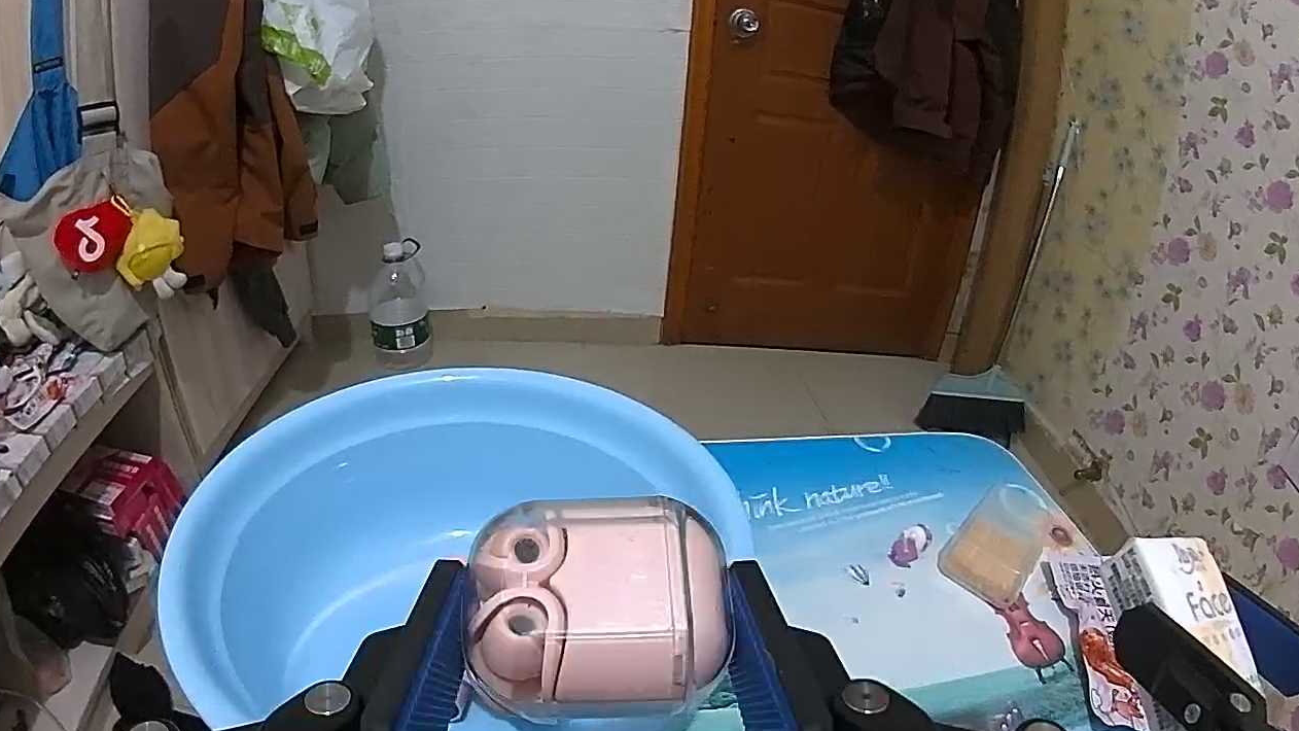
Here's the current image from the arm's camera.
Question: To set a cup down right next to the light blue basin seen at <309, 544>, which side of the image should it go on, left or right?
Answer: left

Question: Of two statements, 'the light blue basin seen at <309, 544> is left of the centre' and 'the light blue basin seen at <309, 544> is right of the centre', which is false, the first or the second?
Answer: the second

